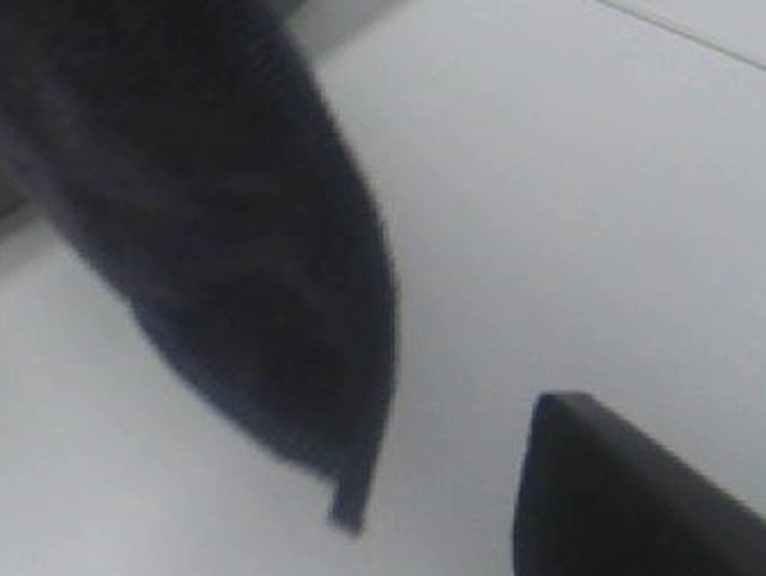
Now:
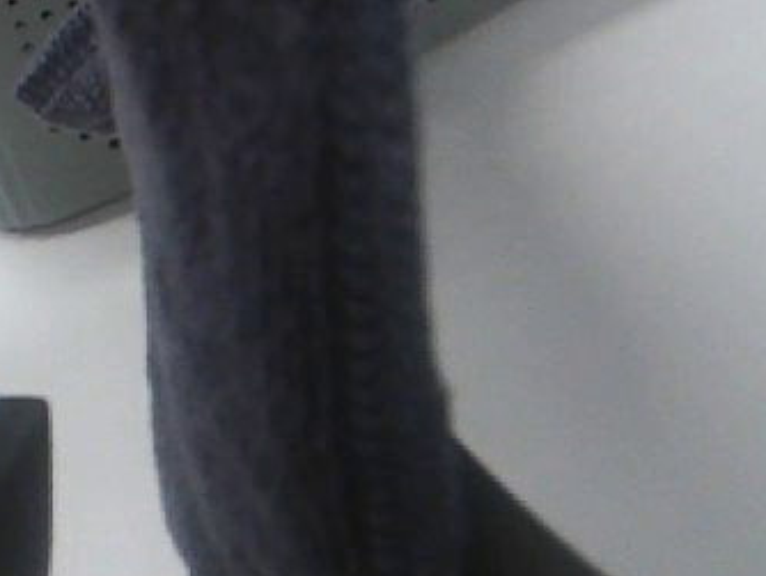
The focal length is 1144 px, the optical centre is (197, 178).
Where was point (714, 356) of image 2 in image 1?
[456, 304]
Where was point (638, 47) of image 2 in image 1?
[372, 60]
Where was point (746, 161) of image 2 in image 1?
[466, 142]
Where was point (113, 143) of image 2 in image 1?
out of view
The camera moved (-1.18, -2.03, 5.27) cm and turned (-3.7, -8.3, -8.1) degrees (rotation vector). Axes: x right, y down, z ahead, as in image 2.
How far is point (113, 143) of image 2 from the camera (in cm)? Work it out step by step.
Match in image 1: out of view, so can't triangulate
Depth by eye ≈ 47.6 cm
